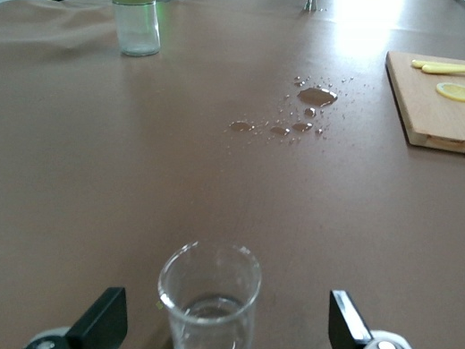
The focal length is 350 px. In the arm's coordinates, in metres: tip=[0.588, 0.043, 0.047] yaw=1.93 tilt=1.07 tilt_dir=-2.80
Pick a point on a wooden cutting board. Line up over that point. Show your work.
Wooden cutting board: at (441, 123)
Going straight down, the gripper lands at: (230, 341)
Offset right in the picture ≈ 0.237 m
Offset up in the picture ≈ 0.262 m
Picture right, in the arm's axes = (cos(yaw), sin(yaw)) = (cos(1.93), sin(1.93)) = (-0.352, 0.936)
Picture up, in the arm's axes = (-sin(yaw), cos(yaw)) = (-0.936, -0.352)
Move = offset right * picture right + offset up * picture up = 0.237 * (-0.352, 0.936) + 0.262 * (-0.936, -0.352) = (-0.329, 0.130) m
Target = tip + move = (0.588, 0.043) + (-0.329, 0.130) = (0.259, 0.173) m
Distance to move = sqrt((-0.329)^2 + 0.130^2) = 0.354 m
Already lined up (within 0.02 m)? 0.354 >= 0.02, so no
